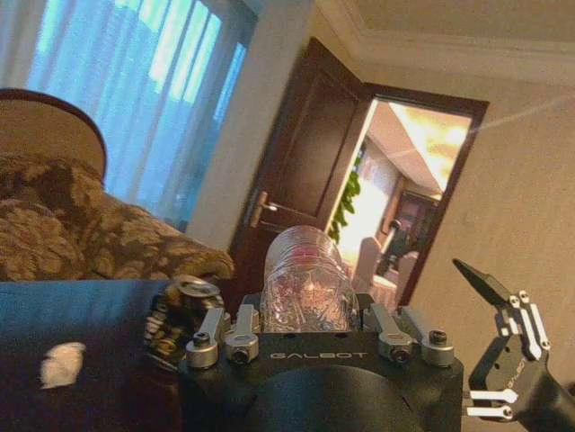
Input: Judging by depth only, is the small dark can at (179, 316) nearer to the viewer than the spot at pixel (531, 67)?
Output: Yes.
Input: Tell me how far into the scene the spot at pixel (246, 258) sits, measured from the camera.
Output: About 234 centimetres.
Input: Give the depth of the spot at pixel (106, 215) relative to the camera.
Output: About 153 centimetres.
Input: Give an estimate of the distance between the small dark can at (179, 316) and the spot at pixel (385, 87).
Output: About 268 centimetres.
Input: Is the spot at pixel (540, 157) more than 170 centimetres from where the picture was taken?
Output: Yes.
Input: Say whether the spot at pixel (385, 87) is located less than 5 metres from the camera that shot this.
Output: Yes.
